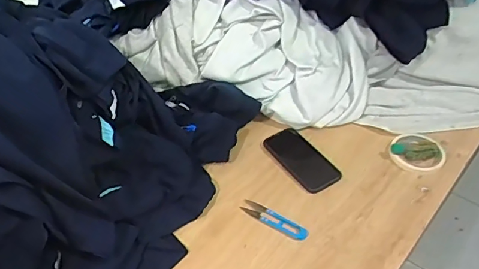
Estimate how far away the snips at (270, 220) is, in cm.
74.7
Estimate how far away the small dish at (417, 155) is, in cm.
81.4
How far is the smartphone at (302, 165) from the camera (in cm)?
82.2
